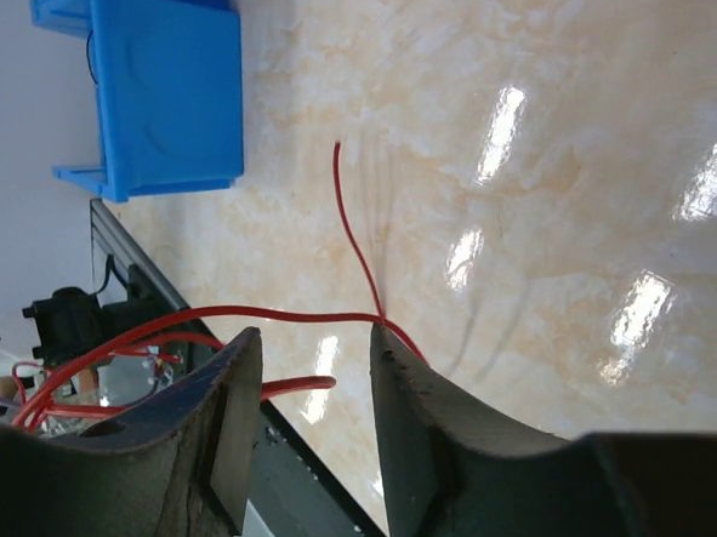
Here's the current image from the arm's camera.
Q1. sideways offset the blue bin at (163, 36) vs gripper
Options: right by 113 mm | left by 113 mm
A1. left by 113 mm

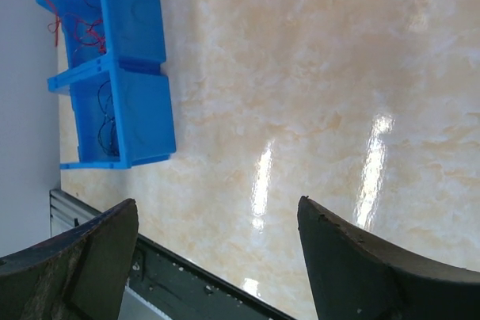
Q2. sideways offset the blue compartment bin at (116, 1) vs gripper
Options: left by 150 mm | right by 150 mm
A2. left by 150 mm

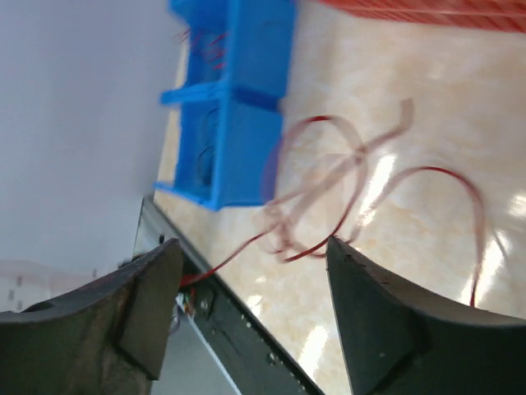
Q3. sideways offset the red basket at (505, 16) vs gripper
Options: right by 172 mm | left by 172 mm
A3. right by 172 mm

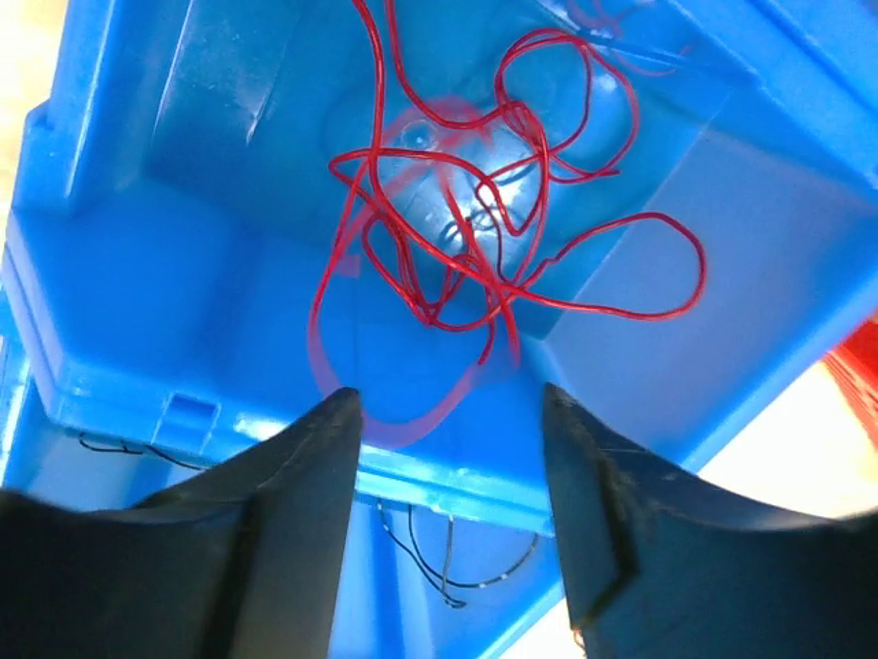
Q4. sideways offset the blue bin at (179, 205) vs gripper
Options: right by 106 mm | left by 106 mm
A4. left by 106 mm

